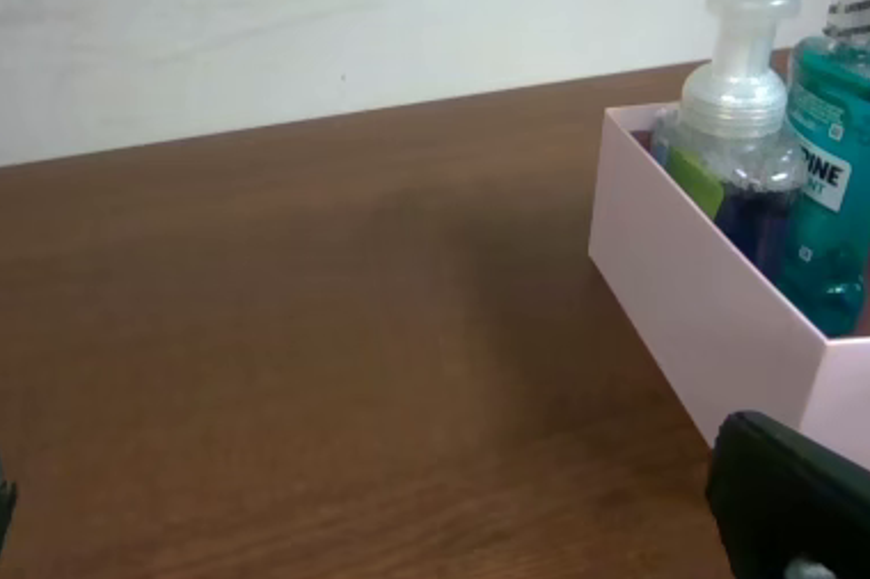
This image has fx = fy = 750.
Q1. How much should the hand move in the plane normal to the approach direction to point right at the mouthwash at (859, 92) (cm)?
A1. 20.6 cm right / 2.6 cm down

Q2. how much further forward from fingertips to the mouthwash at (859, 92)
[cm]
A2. 22.5 cm

